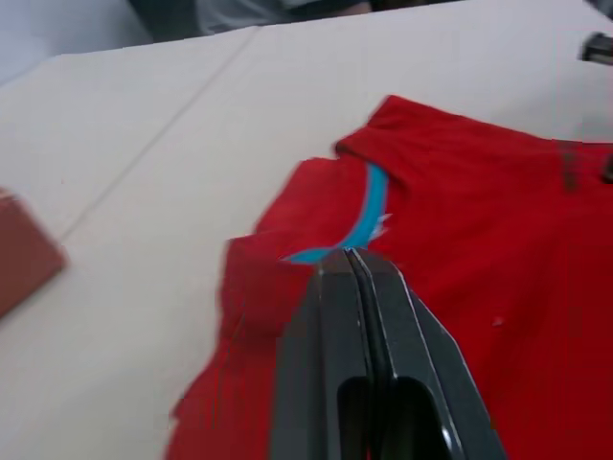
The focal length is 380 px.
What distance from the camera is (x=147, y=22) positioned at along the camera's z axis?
0.80 meters

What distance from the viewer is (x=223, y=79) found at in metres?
0.46

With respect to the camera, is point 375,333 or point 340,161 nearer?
point 375,333

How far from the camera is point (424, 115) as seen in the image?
278 mm

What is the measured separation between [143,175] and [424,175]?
220 millimetres

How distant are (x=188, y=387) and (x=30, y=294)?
0.14 meters

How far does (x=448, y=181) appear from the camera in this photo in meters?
0.22

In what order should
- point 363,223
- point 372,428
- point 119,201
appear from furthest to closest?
1. point 119,201
2. point 363,223
3. point 372,428

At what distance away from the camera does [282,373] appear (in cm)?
6.1

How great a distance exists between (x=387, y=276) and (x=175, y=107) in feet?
1.33

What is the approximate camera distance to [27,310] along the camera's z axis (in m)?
0.21

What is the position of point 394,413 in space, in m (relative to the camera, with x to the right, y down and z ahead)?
(0.014, 0.030, 0.060)

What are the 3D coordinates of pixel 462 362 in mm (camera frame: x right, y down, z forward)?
(26, 22, 62)

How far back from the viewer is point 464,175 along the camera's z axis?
22.8cm

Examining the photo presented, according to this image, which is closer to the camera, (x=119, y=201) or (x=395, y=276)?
(x=395, y=276)

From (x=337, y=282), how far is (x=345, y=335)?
13 mm

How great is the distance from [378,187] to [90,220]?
20.5 centimetres

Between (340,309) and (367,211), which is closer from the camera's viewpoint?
(340,309)

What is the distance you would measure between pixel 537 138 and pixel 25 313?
0.32m

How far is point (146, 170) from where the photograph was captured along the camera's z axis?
313 millimetres

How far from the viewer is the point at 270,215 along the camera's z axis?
0.23 meters

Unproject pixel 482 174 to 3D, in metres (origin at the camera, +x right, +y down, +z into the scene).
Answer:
(0.108, -0.034, 0.229)

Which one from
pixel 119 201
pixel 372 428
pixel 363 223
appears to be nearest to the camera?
pixel 372 428
